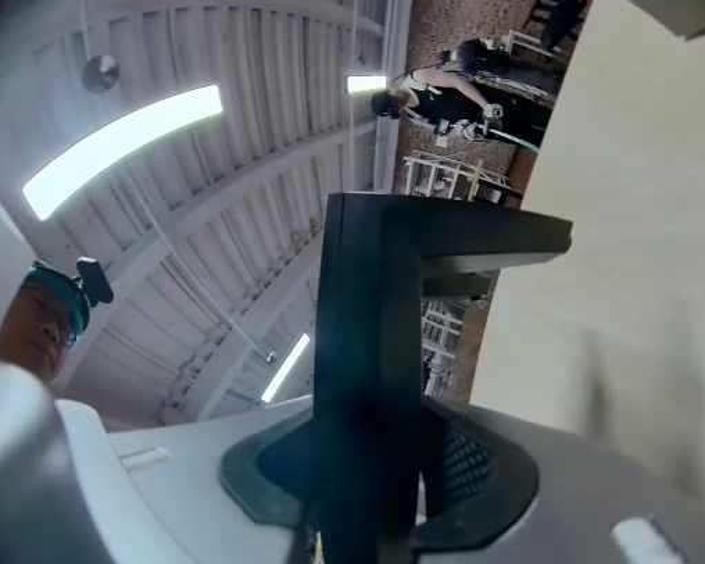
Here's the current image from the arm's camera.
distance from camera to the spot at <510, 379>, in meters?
0.274
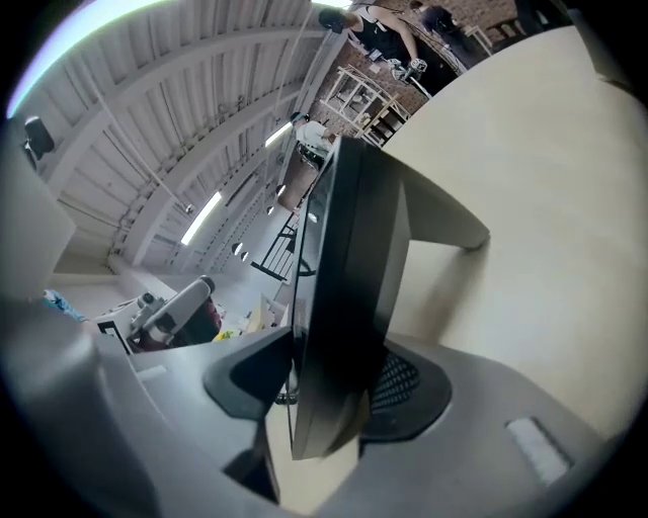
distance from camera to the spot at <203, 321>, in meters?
0.160
